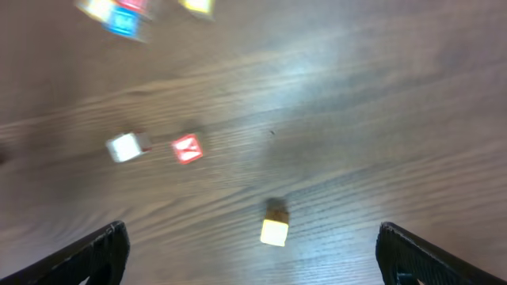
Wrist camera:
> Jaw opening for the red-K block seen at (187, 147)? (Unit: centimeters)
3.2 centimeters
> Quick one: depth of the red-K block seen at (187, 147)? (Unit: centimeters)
That's 31.4 centimeters.
